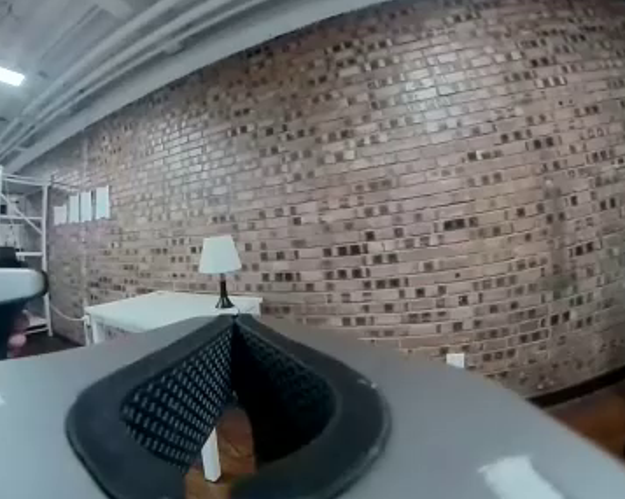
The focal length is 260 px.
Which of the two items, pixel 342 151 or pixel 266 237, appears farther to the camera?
pixel 266 237

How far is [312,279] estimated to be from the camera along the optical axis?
1.452 metres

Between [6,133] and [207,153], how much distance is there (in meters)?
2.949

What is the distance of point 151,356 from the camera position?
0.224 ft

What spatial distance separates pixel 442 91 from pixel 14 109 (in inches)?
179.82

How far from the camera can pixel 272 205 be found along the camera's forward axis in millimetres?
1465

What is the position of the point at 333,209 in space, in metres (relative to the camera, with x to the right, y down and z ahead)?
(0.113, -0.207, 1.395)

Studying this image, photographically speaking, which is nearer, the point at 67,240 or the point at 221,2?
the point at 221,2

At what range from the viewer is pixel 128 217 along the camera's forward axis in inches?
67.75

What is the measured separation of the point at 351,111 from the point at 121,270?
80.34 inches

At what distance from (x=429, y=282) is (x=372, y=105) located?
3.074 ft

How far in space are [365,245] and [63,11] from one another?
274.0 cm

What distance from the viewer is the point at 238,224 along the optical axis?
1.520 metres

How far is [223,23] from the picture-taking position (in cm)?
136.5

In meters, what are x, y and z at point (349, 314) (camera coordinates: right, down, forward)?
(0.193, 0.335, 1.426)

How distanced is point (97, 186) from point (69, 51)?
1.384m

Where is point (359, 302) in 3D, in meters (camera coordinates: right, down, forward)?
(0.242, 0.268, 1.408)

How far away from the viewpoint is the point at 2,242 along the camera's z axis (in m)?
1.703

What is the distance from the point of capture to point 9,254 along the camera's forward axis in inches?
51.04

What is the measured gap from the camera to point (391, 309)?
1379mm
